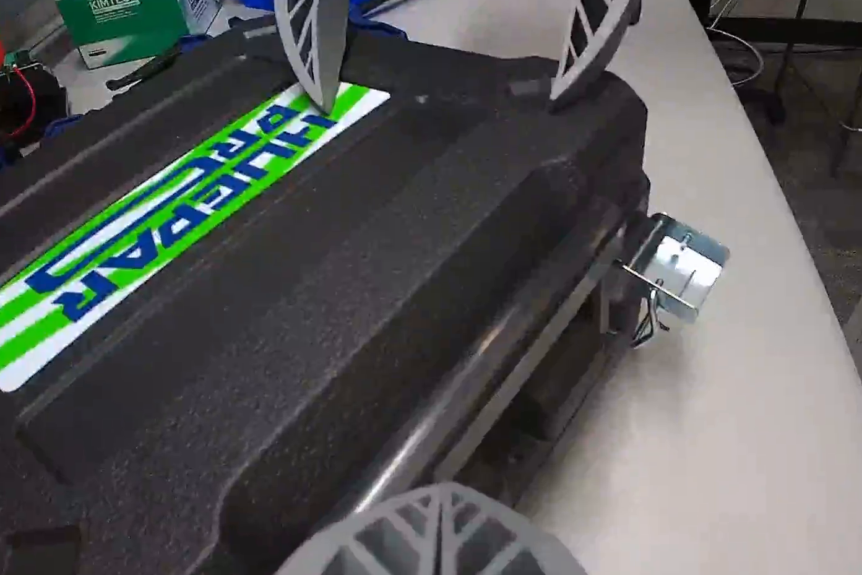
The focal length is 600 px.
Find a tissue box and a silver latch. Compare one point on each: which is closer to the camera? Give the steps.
Tissue box: pixel (120, 14), depth ≈ 52.1 cm
Silver latch: pixel (676, 262), depth ≈ 20.2 cm
Depths: 20.2 < 52.1
Closer: silver latch
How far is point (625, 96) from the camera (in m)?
0.196
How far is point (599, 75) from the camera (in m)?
0.204
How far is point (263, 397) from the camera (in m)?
0.124
